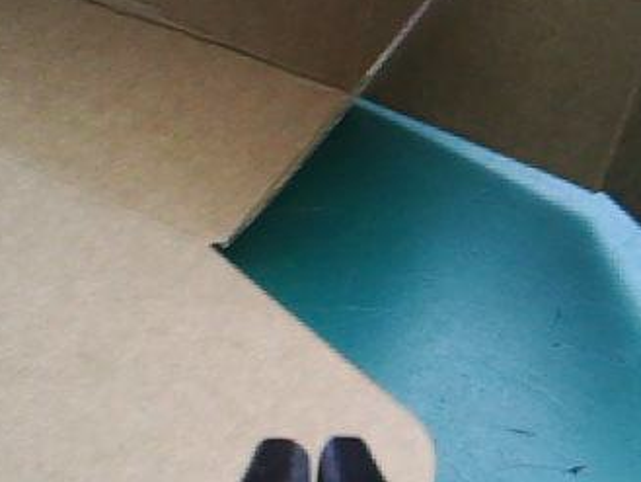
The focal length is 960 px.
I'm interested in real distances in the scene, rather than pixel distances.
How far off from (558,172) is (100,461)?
0.188 m

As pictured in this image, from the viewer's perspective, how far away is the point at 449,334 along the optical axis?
0.311 metres

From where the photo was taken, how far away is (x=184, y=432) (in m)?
0.275

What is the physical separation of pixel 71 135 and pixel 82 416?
0.117 m

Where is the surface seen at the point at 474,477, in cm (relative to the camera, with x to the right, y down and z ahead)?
(4.4, 6.8, 27.9)

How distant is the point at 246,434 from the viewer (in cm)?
27.6

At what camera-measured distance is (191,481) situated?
266 mm

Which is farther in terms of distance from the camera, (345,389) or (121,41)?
(121,41)

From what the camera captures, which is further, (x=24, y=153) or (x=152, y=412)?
(x=24, y=153)

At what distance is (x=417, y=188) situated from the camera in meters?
0.350

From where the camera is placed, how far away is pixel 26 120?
35.3cm

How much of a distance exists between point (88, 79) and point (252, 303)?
0.123m

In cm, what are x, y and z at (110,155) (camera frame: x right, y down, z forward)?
(-7.5, -3.1, 34.3)

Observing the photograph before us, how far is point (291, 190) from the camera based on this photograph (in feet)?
1.137

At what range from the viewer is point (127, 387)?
0.283 meters

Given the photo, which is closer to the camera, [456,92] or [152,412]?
[152,412]

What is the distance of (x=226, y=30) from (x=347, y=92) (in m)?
0.054

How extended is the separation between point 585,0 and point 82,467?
0.655 ft

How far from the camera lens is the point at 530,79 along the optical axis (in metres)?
0.323

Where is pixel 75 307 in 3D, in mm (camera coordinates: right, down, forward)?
(-77, 21, 300)

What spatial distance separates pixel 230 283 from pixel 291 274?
0.023 meters
